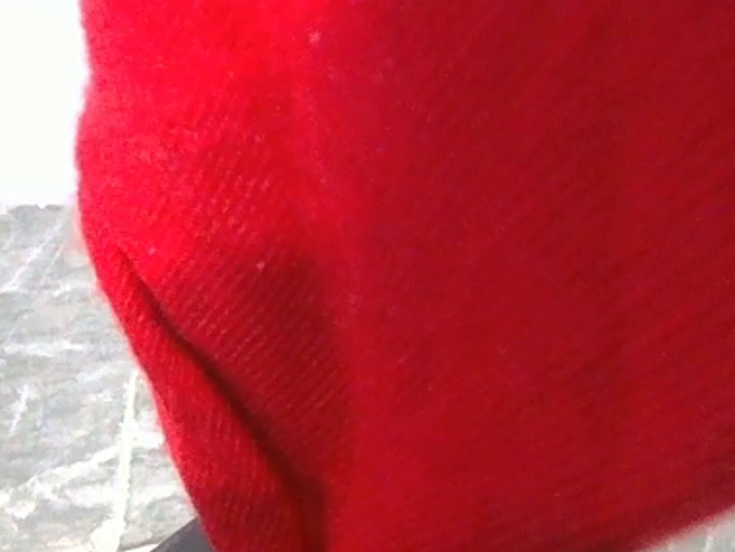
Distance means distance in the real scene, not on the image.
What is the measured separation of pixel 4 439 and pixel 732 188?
15.07 inches

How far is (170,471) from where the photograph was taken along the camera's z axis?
1.239 ft

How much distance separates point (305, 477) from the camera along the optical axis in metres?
0.085

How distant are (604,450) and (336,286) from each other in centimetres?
2.8

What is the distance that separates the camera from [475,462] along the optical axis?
0.073 m

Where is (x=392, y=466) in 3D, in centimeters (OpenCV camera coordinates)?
(0.2, 1.8, 7.8)

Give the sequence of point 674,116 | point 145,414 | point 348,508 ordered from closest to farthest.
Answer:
point 674,116
point 348,508
point 145,414

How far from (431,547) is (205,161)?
4.2cm

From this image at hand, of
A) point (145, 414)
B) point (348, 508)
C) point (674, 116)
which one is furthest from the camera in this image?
point (145, 414)

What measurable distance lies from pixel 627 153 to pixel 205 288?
0.041 m

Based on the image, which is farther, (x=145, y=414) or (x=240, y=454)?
(x=145, y=414)

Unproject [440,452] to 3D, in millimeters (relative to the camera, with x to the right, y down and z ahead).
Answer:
(7, 16, 74)

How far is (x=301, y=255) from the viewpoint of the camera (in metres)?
0.080

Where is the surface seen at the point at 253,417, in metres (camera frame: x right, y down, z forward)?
(-0.012, 0.015, 0.086)

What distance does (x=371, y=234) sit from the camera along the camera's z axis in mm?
75

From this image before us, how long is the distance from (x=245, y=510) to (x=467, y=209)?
4.0 cm

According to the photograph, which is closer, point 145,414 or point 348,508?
point 348,508

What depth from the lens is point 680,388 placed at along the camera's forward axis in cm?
6.6

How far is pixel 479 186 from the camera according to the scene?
2.70 inches

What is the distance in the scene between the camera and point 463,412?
0.239ft

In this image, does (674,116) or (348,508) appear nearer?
(674,116)

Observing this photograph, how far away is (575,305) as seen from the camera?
6.8 cm

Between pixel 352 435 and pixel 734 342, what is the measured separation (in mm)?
36
